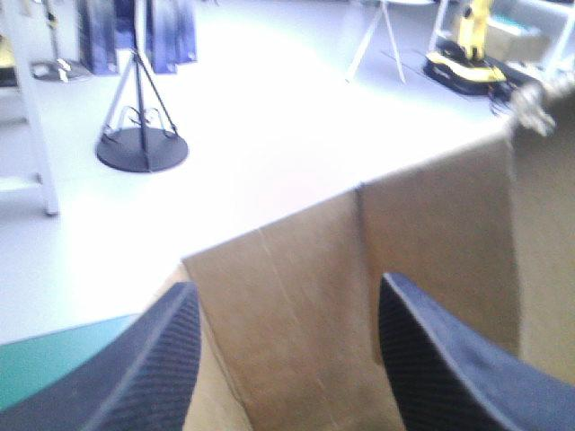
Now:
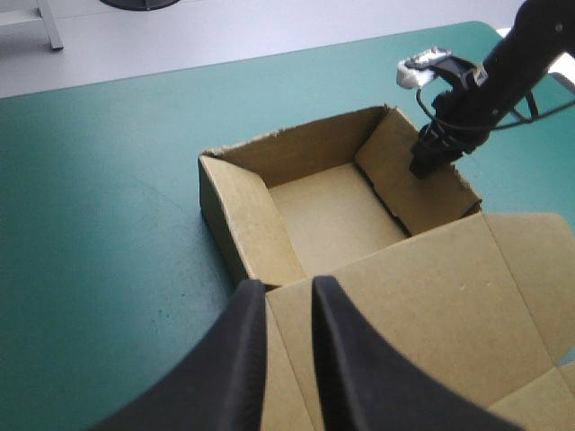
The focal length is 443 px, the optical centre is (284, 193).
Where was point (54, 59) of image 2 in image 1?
[48, 225]
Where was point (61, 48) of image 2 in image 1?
[57, 213]
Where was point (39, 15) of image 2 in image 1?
[39, 180]
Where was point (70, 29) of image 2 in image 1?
[69, 192]
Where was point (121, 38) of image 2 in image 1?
[122, 200]
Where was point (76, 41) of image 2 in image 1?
[74, 205]
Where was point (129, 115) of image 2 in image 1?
hidden
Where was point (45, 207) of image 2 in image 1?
out of view
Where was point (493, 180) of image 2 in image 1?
out of view
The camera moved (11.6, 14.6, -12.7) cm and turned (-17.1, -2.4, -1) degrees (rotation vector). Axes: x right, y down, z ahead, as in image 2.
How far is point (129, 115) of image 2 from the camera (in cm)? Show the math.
In image 1: hidden, so can't triangulate
Depth ≈ 67.7 cm
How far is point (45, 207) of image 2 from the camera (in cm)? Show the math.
In image 1: out of view, so can't triangulate
Depth ≈ 55.7 cm
